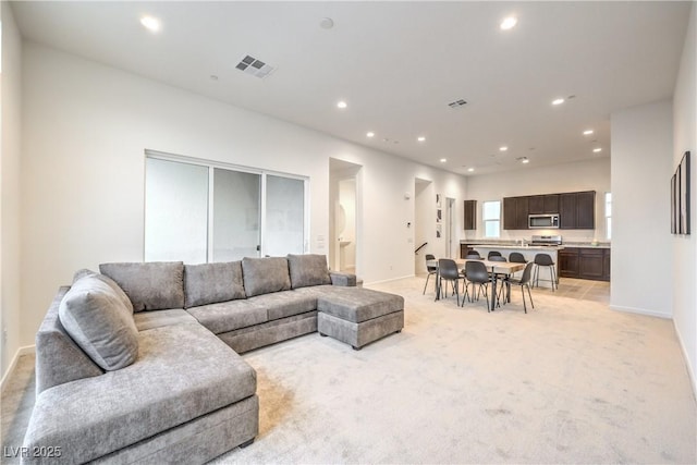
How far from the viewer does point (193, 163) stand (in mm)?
4219

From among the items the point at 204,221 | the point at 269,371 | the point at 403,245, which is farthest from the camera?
the point at 403,245

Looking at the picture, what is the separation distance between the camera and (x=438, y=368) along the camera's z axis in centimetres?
270

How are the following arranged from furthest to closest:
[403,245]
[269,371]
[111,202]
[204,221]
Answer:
[403,245] → [204,221] → [111,202] → [269,371]

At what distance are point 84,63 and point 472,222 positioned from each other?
9.69m

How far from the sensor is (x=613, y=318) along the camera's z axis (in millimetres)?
4219

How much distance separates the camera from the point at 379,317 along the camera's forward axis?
334cm

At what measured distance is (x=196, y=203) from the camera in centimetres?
427

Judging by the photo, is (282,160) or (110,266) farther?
(282,160)

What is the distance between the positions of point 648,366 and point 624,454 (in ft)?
5.27

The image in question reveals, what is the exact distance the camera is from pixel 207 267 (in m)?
3.46

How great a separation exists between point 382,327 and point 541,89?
12.1 ft

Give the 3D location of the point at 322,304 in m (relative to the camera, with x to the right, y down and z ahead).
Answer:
(-0.30, 0.85, 3.53)

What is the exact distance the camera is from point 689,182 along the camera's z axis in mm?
2619

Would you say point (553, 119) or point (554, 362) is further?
point (553, 119)

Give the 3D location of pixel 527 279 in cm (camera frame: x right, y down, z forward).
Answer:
(283, 74, 473)

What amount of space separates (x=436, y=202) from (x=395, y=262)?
2645 millimetres

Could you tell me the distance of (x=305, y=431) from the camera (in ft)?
6.08

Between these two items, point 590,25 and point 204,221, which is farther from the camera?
point 204,221

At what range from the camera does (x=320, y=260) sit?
4465mm

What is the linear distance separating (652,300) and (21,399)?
23.6 ft

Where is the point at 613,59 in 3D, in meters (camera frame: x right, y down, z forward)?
(2.87, -1.88, 3.24)

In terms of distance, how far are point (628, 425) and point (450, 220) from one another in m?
8.16
